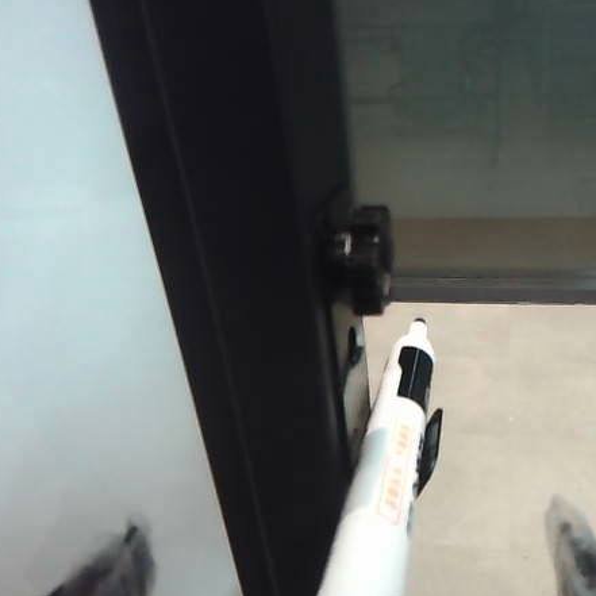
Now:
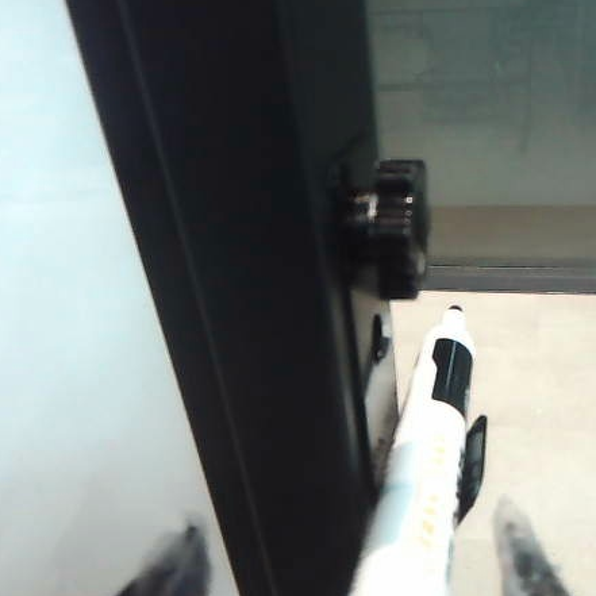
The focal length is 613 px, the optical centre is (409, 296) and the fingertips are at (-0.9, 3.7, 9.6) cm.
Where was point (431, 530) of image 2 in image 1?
[396, 495]
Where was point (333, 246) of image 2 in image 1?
[317, 274]
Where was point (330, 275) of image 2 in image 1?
[315, 296]
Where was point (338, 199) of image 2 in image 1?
[322, 237]
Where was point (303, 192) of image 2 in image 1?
[296, 235]
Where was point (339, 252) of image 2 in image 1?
[322, 278]
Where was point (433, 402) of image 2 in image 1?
[398, 398]
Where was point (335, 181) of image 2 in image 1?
[320, 225]
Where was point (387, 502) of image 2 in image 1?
[361, 475]
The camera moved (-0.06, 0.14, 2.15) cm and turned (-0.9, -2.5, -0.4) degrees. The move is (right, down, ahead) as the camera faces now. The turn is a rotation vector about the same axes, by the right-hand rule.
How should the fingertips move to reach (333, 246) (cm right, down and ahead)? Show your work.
Match in image 1: (317, 274)
Lens distortion: small
Corrected for the turn = (317, 274) rotated by (0.9, 2.5, 0.4) degrees = (344, 264)
Disparity in y = 264 − 246 = 18 px
Pixels from centre = 264 − 296 = -32 px
Depth = (focal length × move down − pixels from centre × move ahead) ÷ disparity = (613 × 0.14 − (-32) × 2.15) ÷ 18 = (85.82 − (-68.8)) ÷ 18 = 154.62 ÷ 18 = 8.6 cm
Right of the camera = (x − centre x) × depth ÷ focal length = (333 − 409) × 8.6 ÷ 613 = -1.1 cm
Down from the camera = (y − centre y) × depth ÷ focal length = (246 − 296) × 8.6 ÷ 613 = -0.7 cm
From the fingertips = (right, down, depth) − fingertips = (-1.1, -0.7, 8.6) − (-0.9, 3.7, 9.6) = (-0.2, -4.4, -1.0) cm
Would closing now pinch that exact spot? no
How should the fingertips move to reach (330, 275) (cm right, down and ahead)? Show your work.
Match in image 1: (315, 296)
Lens distortion: small
Corrected for the turn = (315, 296) rotated by (0.9, 2.5, 0.4) degrees = (342, 286)
Disparity in x = 342 − 330 = 12 px
Pixels from centre = 342 − 409 = -67 px
Depth = (focal length × move right − pixels from centre × move ahead) ÷ disparity = (613 × (-0.06) − (-67) × 2.15) ÷ 12 = (-36.78 − (-144.05)) ÷ 12 = 107.27 ÷ 12 = 8.9 cm
Right of the camera = (x − centre x) × depth ÷ focal length = (330 − 409) × 8.9 ÷ 613 = -1.1 cm
Down from the camera = (y − centre y) × depth ÷ focal length = (275 − 296) × 8.9 ÷ 613 = -0.3 cm
From the fingertips = (right, down, depth) − fingertips = (-1.1, -0.3, 8.9) − (-0.9, 3.7, 9.6) = (-0.2, -4.0, -0.7) cm
Would closing now pinch that exact spot? no
